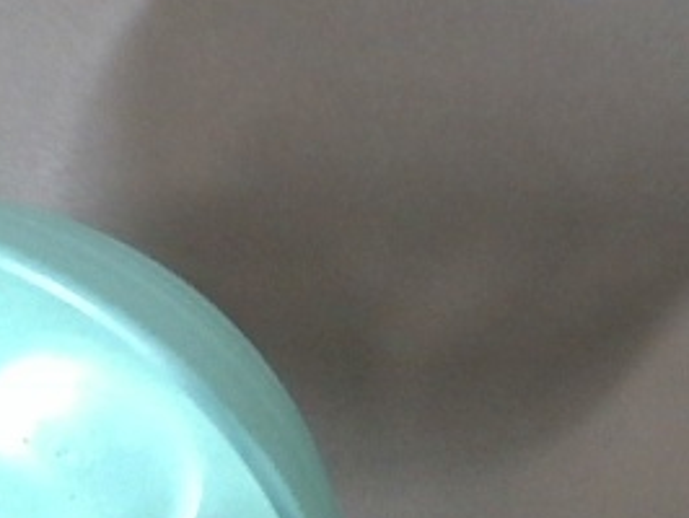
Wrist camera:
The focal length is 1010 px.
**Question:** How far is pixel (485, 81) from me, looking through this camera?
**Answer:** 214 mm.

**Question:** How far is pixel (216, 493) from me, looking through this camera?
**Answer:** 195 mm.

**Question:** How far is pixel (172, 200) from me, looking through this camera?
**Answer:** 237 mm.

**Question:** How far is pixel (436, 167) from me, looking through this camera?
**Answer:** 223 mm.

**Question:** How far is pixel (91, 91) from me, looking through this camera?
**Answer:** 232 mm.

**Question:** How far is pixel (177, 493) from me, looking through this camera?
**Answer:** 198 mm.

